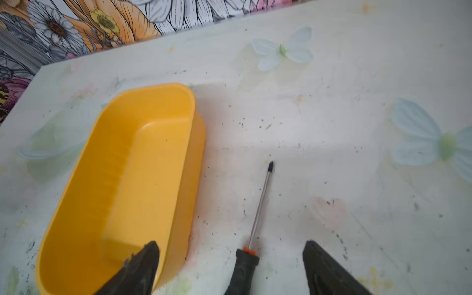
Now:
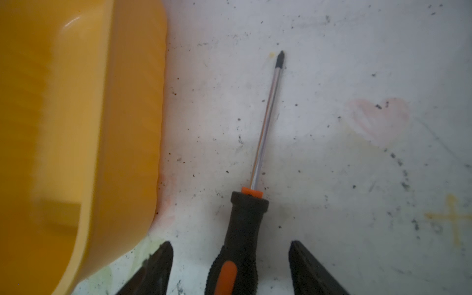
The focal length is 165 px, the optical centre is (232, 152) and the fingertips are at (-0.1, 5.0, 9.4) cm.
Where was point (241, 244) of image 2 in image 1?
[241, 288]
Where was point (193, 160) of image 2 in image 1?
[213, 223]
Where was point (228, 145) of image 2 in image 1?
[236, 215]
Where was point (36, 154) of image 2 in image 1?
[110, 206]
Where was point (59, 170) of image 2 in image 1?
[123, 219]
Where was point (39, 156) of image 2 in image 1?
[111, 208]
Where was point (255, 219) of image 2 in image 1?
[250, 270]
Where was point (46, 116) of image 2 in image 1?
[121, 181]
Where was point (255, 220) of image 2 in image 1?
[250, 271]
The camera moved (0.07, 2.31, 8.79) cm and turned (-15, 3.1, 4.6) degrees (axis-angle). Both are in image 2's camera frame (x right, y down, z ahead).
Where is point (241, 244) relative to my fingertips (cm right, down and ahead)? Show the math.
Match in image 1: (241, 288)
Lens distortion: small, but non-square pixels can throw off triangulation
Estimated depth ≈ 9.9 cm
Right of the camera ≈ 0.5 cm
Down from the camera ≈ 5.1 cm
Offset = (right, down, depth) - fingertips = (0.5, 5.1, 9.9) - (-0.1, 5.0, 9.4) = (0.6, 0.1, 0.5) cm
Would the fingertips close on that exact spot? yes
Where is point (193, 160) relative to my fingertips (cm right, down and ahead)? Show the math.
Match in image 1: (213, 223)
Lens distortion: small, but non-square pixels can throw off triangulation
Estimated depth ≈ 13.4 cm
Right of the camera = (x - centre x) × depth / focal length = (193 - 232) × 13.4 / 165 = -3.2 cm
Down from the camera = (y - centre y) × depth / focal length = (160 - 152) × 13.4 / 165 = 0.6 cm
Offset = (right, down, depth) - fingertips = (-3.2, 0.6, 13.4) - (-0.1, 5.0, 9.4) = (-3.1, -4.4, 4.0) cm
Would the fingertips close on that exact spot? no
